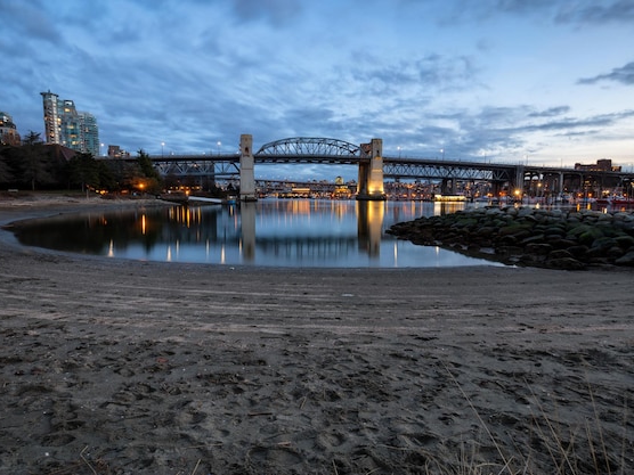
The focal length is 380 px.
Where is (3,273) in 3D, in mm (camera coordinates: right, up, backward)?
(-8524, -1000, -10056)

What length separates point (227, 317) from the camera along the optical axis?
6533 mm

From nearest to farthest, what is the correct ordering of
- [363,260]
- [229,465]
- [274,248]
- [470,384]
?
[229,465] → [470,384] → [363,260] → [274,248]

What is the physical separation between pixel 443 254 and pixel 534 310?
38.2 feet

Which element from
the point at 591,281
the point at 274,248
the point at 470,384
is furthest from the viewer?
the point at 274,248

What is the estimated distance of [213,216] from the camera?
164 feet

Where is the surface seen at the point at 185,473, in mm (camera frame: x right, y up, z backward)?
(-890, -1595, -2526)

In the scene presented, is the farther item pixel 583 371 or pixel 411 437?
pixel 583 371

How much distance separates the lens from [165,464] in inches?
102

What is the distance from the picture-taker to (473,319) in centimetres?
661

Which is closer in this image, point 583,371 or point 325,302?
point 583,371

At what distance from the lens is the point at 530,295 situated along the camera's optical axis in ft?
28.6

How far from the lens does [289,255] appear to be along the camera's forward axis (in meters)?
19.0

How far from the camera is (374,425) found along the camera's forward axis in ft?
10.4

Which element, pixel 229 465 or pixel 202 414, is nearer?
pixel 229 465

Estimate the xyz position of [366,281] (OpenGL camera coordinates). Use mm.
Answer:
(1389, -1257, -10667)

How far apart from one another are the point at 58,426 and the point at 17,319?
13.3 ft

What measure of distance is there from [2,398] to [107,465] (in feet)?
5.61

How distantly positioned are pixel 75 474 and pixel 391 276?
10251 millimetres

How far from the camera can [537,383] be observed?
4.03 meters

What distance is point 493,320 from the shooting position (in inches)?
258

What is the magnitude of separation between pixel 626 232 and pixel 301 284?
16339 millimetres

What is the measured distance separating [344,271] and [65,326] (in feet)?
29.1
